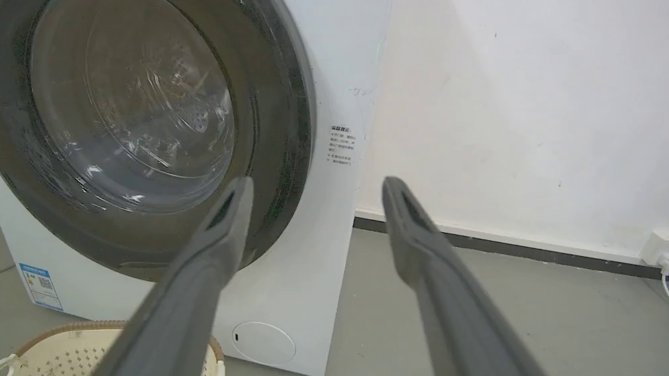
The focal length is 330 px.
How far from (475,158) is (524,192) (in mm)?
173

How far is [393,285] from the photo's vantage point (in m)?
0.851

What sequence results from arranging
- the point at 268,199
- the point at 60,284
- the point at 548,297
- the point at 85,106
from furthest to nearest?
the point at 548,297
the point at 60,284
the point at 85,106
the point at 268,199

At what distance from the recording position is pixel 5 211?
1.640 ft

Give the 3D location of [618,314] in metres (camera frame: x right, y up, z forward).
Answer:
(0.721, -0.322, 0.862)

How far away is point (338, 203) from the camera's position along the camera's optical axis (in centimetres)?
41.7

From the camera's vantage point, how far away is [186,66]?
0.399 m

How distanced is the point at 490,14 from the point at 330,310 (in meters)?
0.718

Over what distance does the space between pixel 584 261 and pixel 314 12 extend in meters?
1.095

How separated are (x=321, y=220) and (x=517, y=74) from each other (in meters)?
0.658

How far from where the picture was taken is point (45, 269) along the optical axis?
55.0 centimetres

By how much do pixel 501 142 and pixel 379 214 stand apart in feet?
1.249

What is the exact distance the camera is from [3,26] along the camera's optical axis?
1.118 feet

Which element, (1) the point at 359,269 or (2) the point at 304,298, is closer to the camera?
(2) the point at 304,298

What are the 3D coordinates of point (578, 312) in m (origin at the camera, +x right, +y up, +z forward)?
(0.608, -0.312, 0.853)

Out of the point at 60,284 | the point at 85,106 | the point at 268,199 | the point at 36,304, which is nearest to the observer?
the point at 268,199

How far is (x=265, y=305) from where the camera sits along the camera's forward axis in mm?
517

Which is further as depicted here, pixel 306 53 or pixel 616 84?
pixel 616 84

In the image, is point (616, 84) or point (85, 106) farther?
point (616, 84)

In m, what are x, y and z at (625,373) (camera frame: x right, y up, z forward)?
(0.609, -0.390, 0.707)

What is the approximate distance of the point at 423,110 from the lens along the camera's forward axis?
847 millimetres

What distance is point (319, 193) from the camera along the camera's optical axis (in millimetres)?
414

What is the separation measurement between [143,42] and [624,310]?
47.91 inches
